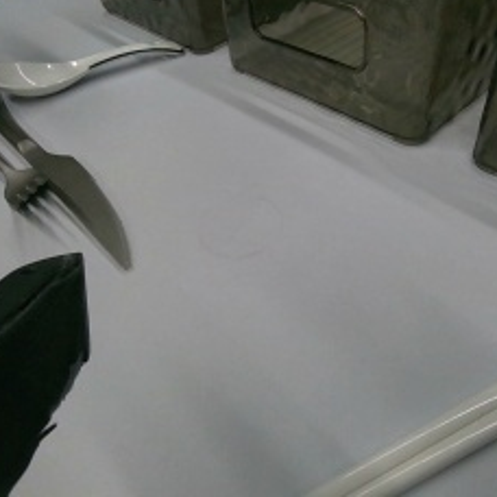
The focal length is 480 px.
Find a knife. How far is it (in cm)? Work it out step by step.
Location: (73, 184)
Edge pixels: (45, 183), (73, 158)
Span in pixels = sqrt((73 - 45)**2 + (183 - 158)**2) = 38 px
Actual span ~ 2.1 cm
Distance from the camera = focal length * actual span / span in pixels = 480 * 2.1 / 38 = 26.5 cm
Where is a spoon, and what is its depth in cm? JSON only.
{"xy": [31, 79], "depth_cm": 31.9}
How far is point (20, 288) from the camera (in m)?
0.074
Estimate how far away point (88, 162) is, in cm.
26.8
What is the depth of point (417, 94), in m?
0.223
